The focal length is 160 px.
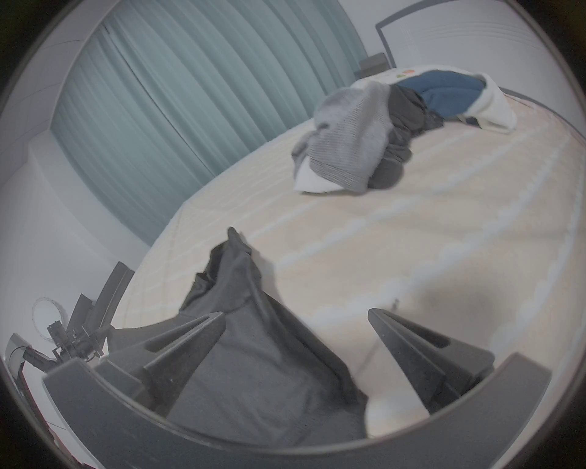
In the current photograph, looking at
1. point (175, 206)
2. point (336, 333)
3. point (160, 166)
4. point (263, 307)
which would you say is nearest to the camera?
point (336, 333)

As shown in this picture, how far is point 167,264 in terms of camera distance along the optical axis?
410mm

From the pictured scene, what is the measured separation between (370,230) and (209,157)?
4.966ft

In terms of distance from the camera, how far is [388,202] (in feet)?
0.543

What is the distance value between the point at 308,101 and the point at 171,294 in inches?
57.83

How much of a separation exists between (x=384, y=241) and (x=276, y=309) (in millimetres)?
120

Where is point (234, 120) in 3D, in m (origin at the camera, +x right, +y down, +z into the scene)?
(-0.465, -0.914, 1.058)

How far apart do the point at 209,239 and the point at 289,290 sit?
0.275m

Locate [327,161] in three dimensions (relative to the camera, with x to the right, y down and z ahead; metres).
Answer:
(0.042, -0.089, 0.179)

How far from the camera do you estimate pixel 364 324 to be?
105 mm

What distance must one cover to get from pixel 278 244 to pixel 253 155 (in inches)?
32.19

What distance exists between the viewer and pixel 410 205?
148mm

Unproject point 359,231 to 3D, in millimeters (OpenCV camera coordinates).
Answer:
(72, -3, 161)

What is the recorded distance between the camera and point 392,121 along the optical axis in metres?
0.194

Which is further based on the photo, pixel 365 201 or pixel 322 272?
pixel 365 201

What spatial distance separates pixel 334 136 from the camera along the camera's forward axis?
0.530 feet

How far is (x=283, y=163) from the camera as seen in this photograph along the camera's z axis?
1.447 ft

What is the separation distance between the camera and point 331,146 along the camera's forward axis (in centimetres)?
16.8

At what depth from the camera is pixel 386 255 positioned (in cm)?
13.0

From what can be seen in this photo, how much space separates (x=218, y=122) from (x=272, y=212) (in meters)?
1.287

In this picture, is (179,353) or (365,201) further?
(365,201)

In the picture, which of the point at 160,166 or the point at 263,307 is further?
the point at 160,166

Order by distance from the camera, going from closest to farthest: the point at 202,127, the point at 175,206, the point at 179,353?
the point at 179,353 → the point at 202,127 → the point at 175,206
